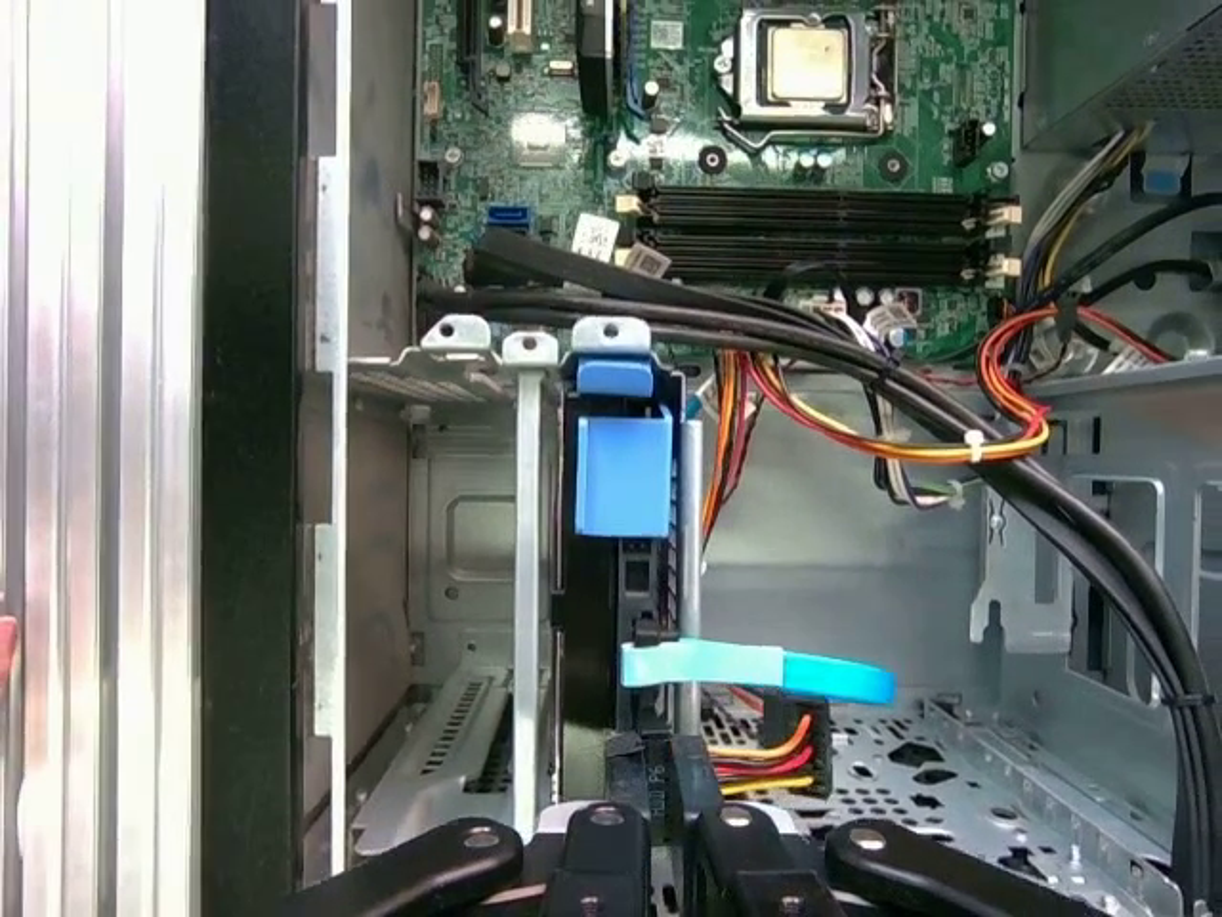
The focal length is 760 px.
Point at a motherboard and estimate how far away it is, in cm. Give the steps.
Position in the image: (711, 142)
Edge pixels: (419, 180), (1009, 180)
Span in pixels = 1009 − 419 = 590 px
True span ≈ 24.0 cm
Distance from the camera = focal length × true span / span in pixels = 760 × 24.0 / 590 = 30.9 cm
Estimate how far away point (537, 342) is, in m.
0.166
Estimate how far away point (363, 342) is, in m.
0.238
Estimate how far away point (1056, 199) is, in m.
0.306
